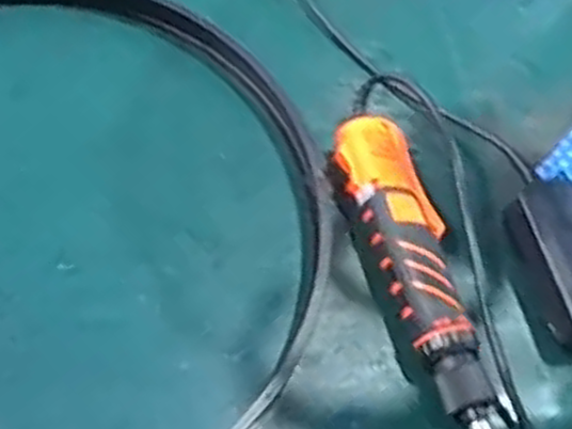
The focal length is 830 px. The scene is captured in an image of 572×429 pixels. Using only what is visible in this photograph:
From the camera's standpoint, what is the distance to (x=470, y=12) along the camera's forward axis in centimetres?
75.0

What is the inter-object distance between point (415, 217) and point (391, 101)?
0.419 feet

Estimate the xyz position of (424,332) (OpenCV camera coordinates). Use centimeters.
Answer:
(8.8, 7.6, 54.5)

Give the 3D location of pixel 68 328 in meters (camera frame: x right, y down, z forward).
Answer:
(-0.144, 0.076, 0.536)

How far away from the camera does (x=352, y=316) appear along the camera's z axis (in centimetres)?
58.4

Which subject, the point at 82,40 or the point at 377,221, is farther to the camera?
the point at 82,40

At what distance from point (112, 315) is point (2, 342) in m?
0.075

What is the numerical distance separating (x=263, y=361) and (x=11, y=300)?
0.575 ft

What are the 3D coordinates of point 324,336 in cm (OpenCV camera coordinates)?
(2.6, 8.4, 56.9)

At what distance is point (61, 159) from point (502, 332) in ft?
1.127

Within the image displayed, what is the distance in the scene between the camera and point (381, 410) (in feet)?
1.787

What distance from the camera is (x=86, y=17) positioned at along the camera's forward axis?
0.670 m

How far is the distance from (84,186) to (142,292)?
0.104 meters

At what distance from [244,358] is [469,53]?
0.344 meters

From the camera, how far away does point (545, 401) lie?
1.880 ft

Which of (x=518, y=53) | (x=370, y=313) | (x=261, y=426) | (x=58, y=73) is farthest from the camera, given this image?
(x=518, y=53)

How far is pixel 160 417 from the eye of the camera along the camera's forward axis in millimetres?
521

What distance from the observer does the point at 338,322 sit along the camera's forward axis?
1.899ft

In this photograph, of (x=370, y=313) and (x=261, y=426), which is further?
(x=370, y=313)

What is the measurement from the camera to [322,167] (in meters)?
0.637

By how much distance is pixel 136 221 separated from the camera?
1.997 ft

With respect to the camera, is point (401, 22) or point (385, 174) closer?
point (385, 174)

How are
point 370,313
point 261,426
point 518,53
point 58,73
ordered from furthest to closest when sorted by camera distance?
point 518,53 > point 58,73 > point 370,313 > point 261,426
